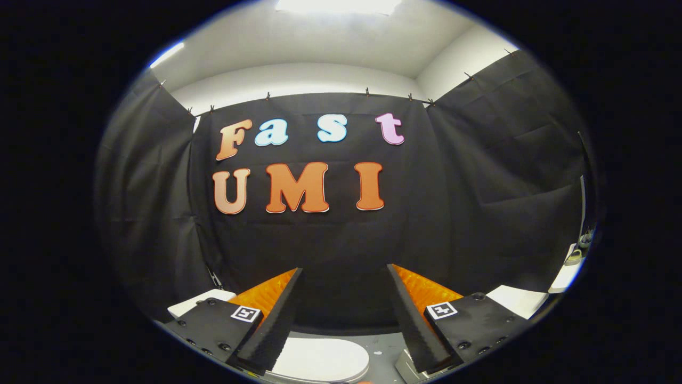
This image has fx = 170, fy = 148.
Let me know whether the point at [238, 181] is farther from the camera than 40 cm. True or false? true
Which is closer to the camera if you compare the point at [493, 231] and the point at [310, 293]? the point at [493, 231]
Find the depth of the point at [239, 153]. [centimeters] about 104.3 cm
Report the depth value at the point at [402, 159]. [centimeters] about 113.5 cm
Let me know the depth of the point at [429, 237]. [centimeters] about 103.5 cm
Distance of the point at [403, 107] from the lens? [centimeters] about 122.5 cm
